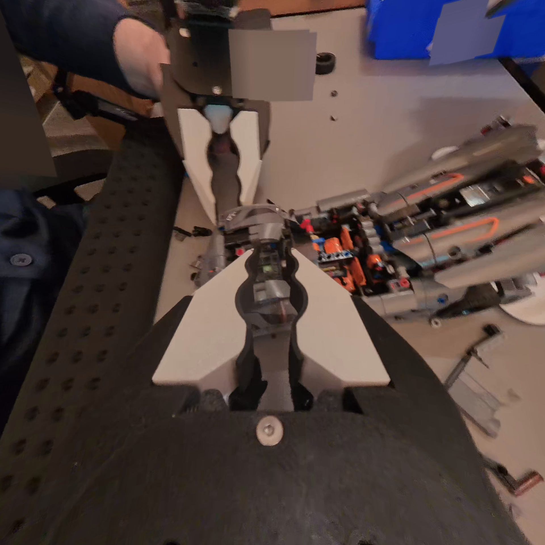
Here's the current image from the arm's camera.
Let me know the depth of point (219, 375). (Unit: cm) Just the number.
6.6
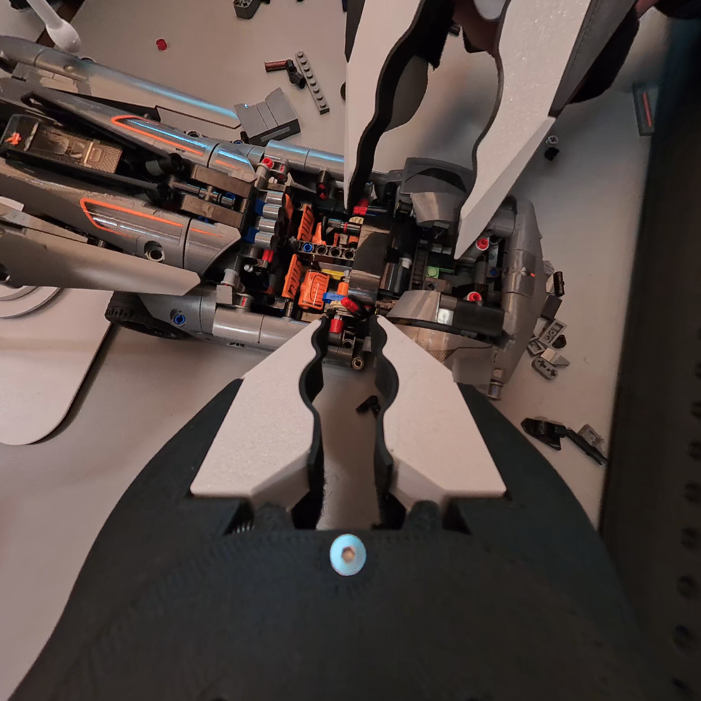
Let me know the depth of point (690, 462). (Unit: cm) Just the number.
15.2
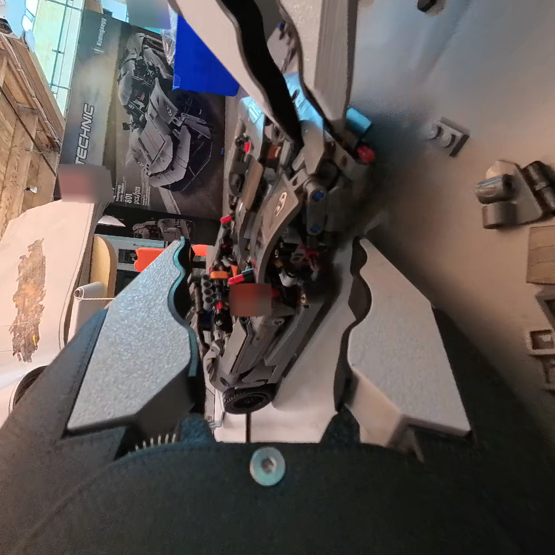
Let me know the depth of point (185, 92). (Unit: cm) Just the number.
54.2
